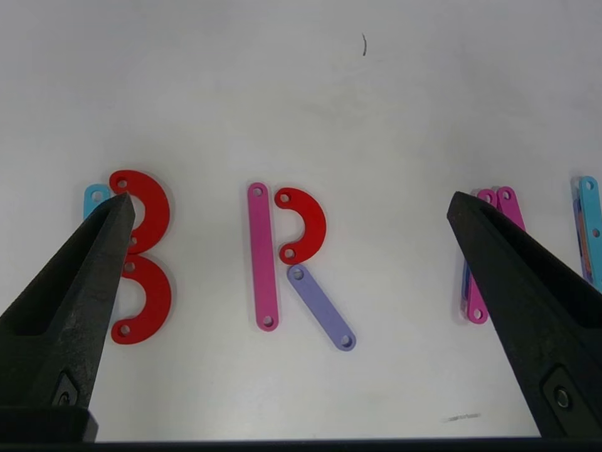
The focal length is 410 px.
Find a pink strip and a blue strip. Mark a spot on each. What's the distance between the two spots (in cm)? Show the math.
Pink strip: pixel (263, 253), depth ≈ 35.3 cm
Blue strip: pixel (93, 192), depth ≈ 33.9 cm
Offset in the image plane ≈ 15.2 cm
Depth offset = 35.3 − 33.9 = 1.4 cm
Total distance = √(offset in the image plane² + depth offset²) = √(15.2² + 1.4²) = 15.3 cm
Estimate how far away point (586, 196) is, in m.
0.415
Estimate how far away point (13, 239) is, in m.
0.327
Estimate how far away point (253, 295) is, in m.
0.349
